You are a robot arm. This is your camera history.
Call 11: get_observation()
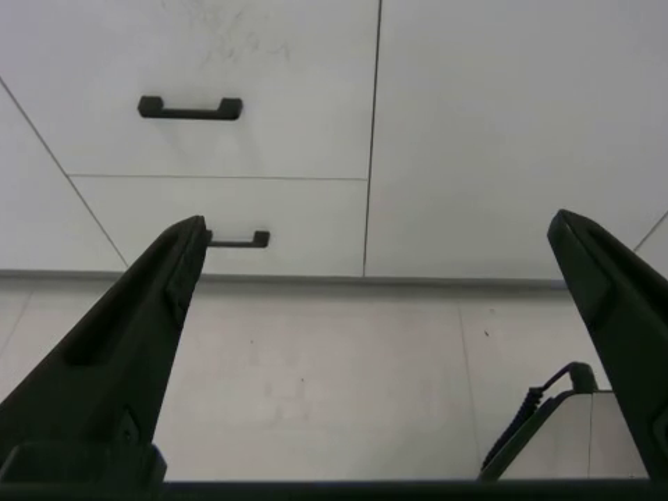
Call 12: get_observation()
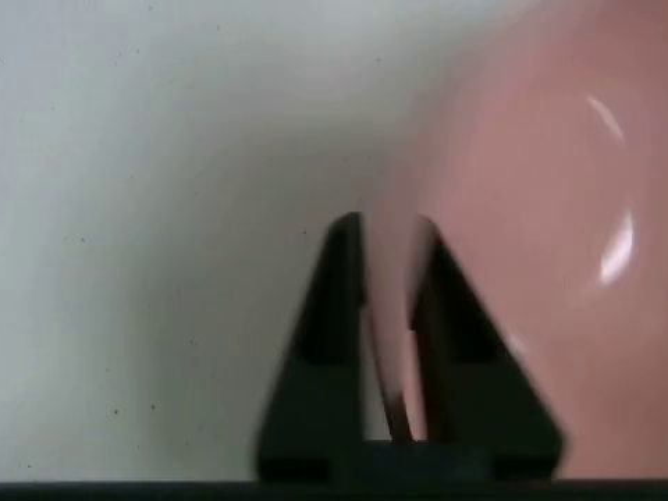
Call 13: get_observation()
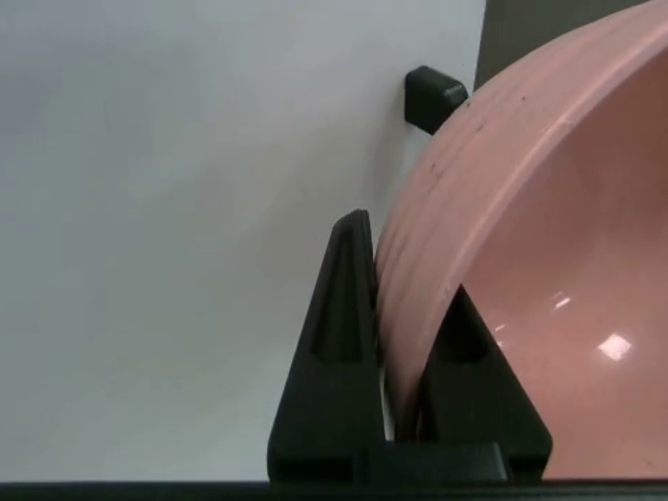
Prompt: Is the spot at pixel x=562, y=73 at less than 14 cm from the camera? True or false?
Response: True

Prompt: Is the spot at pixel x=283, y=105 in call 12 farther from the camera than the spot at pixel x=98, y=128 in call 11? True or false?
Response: False

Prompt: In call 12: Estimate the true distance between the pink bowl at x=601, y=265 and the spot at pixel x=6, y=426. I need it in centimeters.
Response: 19.0 cm

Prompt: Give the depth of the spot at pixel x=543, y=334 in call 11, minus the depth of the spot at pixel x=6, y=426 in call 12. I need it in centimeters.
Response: 62.7 cm

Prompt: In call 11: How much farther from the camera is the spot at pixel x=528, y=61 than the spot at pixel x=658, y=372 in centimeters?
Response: 34.0 cm

